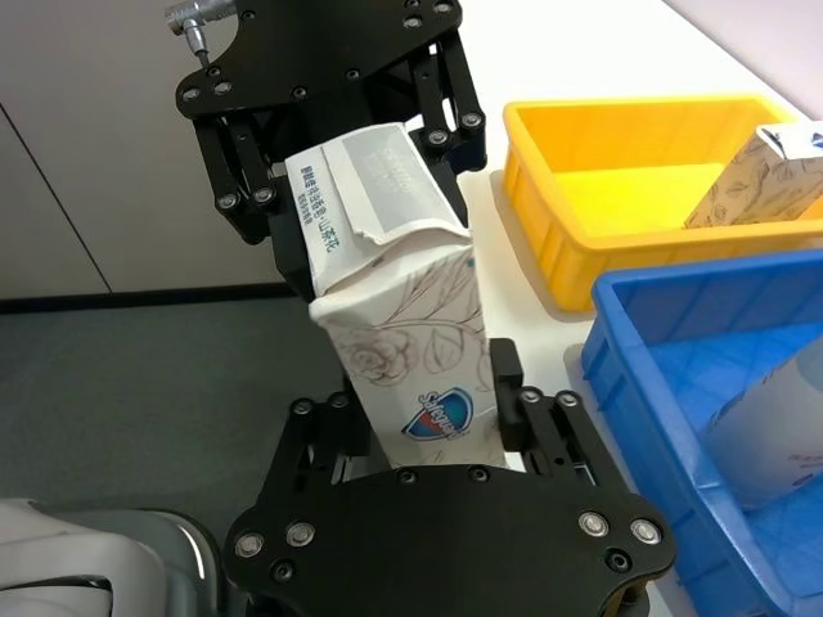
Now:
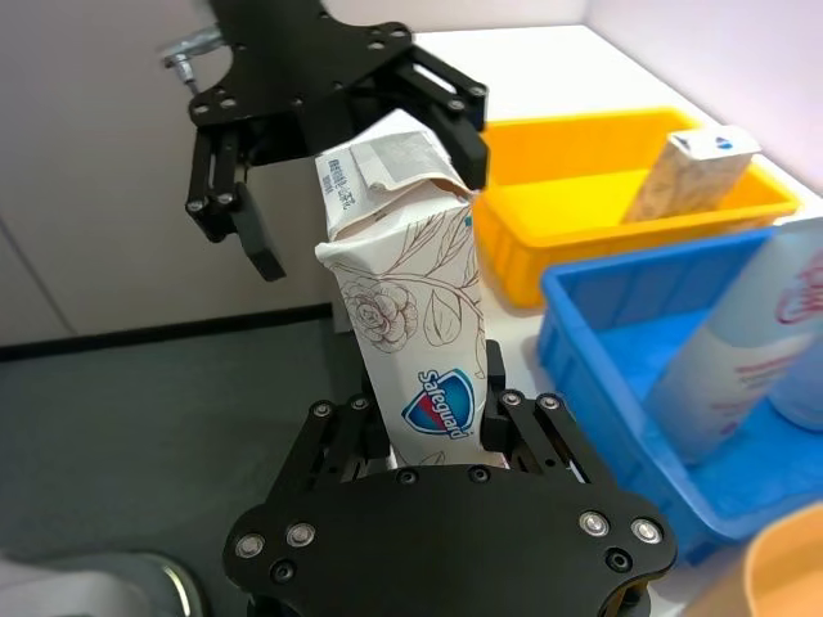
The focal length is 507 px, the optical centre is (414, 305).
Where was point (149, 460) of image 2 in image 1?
[177, 421]
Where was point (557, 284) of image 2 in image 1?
[611, 293]
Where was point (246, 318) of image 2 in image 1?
[279, 287]
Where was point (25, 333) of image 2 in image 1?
[66, 287]
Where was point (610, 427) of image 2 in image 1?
[659, 460]
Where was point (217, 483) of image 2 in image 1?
[240, 451]
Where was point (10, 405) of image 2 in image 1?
[51, 355]
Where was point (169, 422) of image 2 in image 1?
[197, 385]
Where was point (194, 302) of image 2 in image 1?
[229, 268]
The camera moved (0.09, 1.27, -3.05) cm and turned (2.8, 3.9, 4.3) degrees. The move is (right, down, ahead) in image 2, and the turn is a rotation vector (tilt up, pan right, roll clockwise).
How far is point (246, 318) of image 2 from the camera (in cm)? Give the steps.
Same point in image 1: (279, 287)
Lens distortion: small
With the camera's turn undone = (279, 287) rotated by (-2.8, -3.9, -4.3) degrees = (241, 323)
Shift in x = 241 − 246 = -5 px, too small to triangulate
Depth by eye ≈ 125.5 cm
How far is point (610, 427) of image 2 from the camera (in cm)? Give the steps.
Same point in image 1: (659, 460)
Lens distortion: small
With the camera's turn undone = (659, 460) rotated by (-2.8, -3.9, -4.3) degrees = (633, 465)
Shift in y = 465 − 427 = 38 px
Pixels from centre = 465 − 305 = 160 px
Depth = (focal length × move down − pixels from centre × move ahead) ÷ shift = (507 × 1.27 − 160 × (-3.05)) ÷ 38 = (643.89 − (-488)) ÷ 38 = 1131.89 ÷ 38 = 29.8 cm
